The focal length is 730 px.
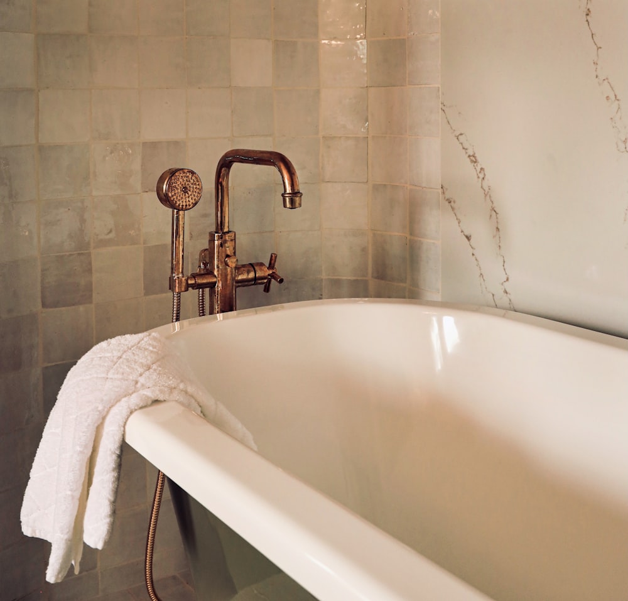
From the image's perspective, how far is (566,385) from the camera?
1285 mm

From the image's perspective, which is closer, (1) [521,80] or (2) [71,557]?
(2) [71,557]

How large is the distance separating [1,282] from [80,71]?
0.48m

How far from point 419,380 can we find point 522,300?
0.32 m

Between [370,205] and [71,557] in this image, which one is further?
[370,205]

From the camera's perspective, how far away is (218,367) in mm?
1372

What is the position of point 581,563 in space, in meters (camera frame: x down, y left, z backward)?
(0.43, -0.44, -1.19)

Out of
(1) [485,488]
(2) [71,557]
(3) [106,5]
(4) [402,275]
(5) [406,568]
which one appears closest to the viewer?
(5) [406,568]

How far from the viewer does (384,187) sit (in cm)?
190

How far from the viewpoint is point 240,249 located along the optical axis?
1850mm

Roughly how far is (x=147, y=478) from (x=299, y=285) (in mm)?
626

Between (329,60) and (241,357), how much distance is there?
87 centimetres

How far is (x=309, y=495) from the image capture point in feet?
2.29

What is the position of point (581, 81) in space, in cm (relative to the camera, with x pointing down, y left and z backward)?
(-43, -52, -142)

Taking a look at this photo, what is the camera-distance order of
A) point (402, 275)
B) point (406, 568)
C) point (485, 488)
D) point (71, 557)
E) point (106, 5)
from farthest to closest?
point (402, 275) → point (106, 5) → point (485, 488) → point (71, 557) → point (406, 568)

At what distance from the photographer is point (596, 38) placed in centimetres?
138

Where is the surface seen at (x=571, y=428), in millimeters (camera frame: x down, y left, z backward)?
(223, -447, -1271)

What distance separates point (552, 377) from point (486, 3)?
84 centimetres

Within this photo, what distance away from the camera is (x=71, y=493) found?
950mm

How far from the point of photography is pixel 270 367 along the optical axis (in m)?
1.46

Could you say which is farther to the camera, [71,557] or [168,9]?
[168,9]

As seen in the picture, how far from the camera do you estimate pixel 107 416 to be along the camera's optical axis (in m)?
0.98

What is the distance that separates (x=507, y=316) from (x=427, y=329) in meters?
0.16
